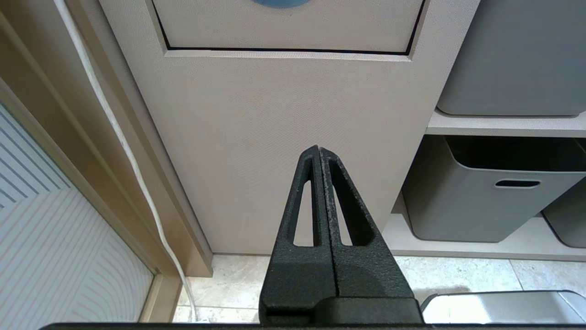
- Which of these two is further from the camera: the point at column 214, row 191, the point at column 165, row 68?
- The point at column 214, row 191.
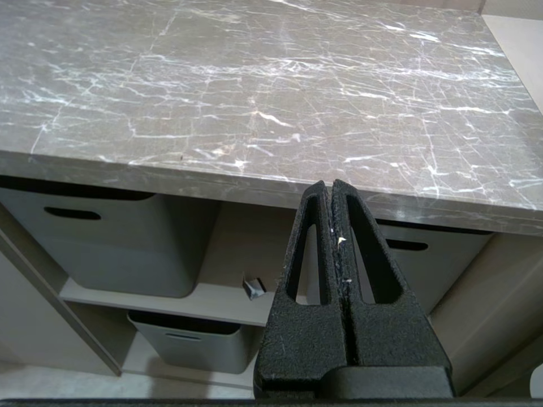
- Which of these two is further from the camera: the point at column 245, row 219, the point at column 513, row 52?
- The point at column 245, row 219.
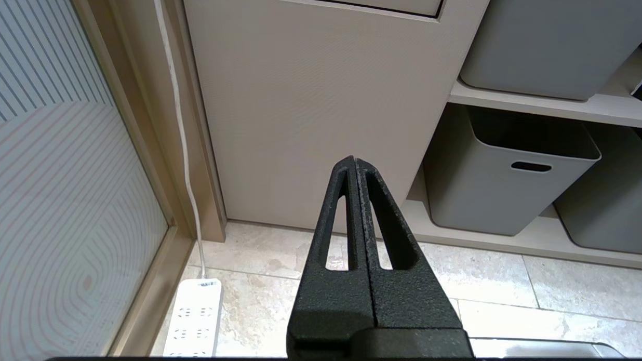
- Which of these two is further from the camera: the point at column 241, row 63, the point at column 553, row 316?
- The point at column 553, row 316.
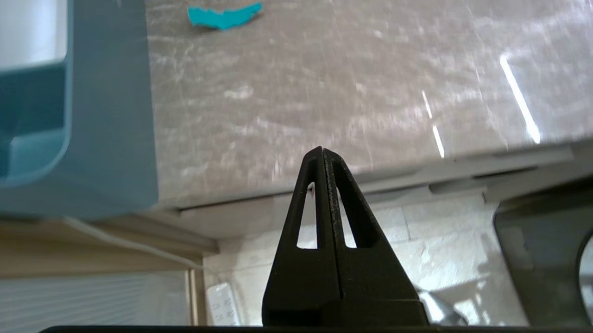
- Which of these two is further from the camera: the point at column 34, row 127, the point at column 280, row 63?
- The point at column 280, row 63.
